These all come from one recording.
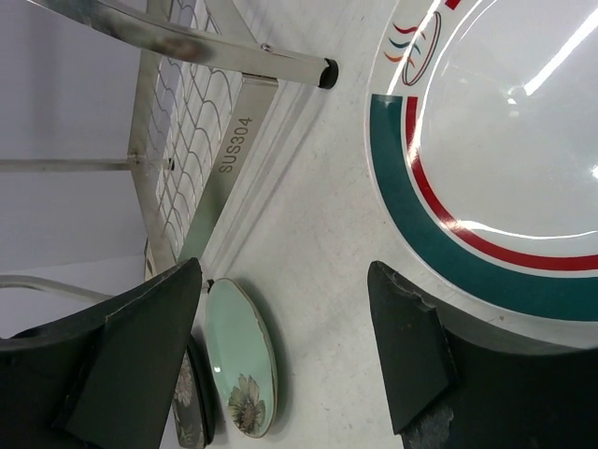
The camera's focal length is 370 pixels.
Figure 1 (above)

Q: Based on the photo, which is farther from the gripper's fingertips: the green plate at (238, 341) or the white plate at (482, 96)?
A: the green plate
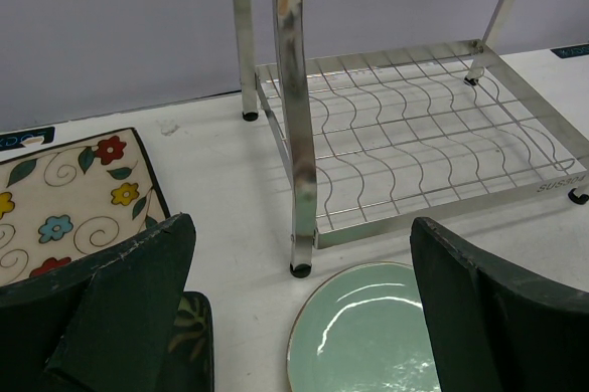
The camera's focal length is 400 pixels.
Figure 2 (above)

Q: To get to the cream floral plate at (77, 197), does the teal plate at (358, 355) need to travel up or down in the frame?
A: up
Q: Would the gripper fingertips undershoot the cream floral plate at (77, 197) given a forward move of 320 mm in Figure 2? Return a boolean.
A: false
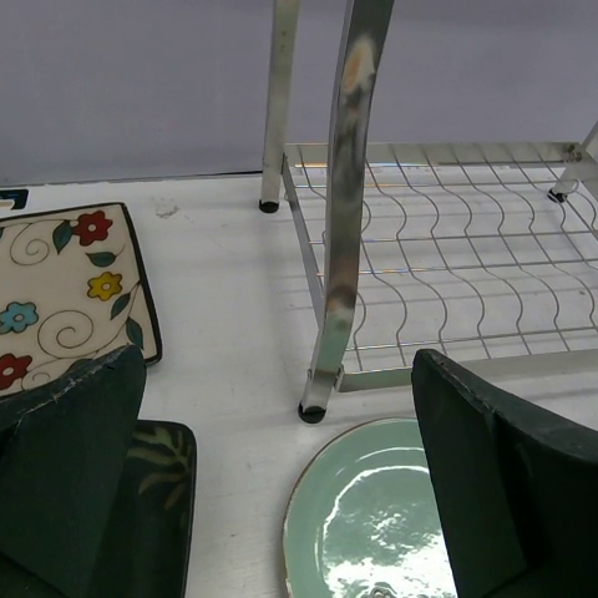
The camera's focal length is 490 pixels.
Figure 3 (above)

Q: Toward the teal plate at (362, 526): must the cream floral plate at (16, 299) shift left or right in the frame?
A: right
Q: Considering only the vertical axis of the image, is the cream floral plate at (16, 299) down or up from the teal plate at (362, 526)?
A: up
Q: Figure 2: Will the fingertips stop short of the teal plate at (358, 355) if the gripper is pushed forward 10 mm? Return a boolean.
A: true
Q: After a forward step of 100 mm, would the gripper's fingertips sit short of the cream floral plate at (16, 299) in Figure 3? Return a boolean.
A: true
